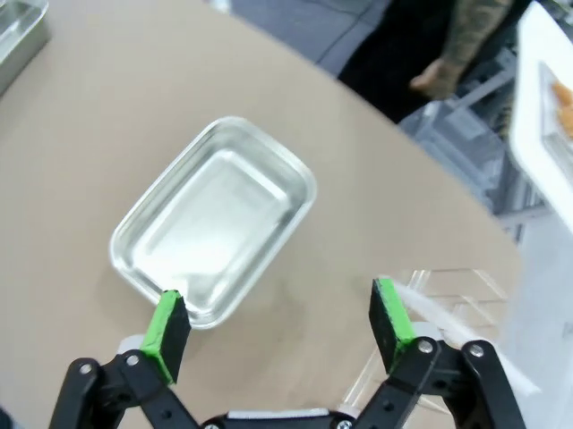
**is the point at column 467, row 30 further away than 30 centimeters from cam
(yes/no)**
Yes.

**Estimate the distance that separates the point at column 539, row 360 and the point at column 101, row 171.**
167.2 centimeters.

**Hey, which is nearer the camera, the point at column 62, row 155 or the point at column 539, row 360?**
The point at column 62, row 155.

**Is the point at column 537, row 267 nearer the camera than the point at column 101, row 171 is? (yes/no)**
No.

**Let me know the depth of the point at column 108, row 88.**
34.2 centimeters.

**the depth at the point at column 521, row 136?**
53.6 centimeters.

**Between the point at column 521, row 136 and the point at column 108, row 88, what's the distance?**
73.4 centimeters.

